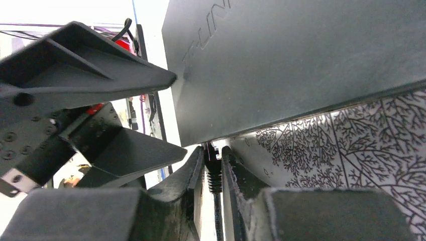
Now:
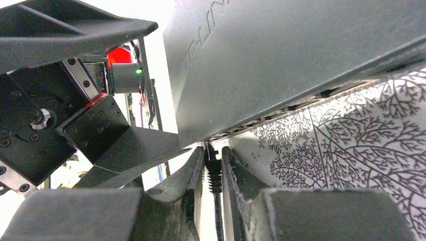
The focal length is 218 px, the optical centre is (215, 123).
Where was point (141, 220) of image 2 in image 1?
on the gripper
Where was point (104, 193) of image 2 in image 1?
on the gripper
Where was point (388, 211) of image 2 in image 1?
on the gripper
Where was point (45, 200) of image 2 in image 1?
on the gripper
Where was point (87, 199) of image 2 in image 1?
on the gripper
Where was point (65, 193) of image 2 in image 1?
on the gripper
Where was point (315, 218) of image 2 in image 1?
on the gripper
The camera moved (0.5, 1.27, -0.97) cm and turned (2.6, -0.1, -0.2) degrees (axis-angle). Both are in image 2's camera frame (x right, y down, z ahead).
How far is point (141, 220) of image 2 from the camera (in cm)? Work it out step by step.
In image 1: it moves with the camera, so can't triangulate
Depth ≈ 3.4 cm
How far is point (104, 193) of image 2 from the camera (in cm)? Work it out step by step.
In image 1: it moves with the camera, so can't triangulate
Depth ≈ 3.4 cm
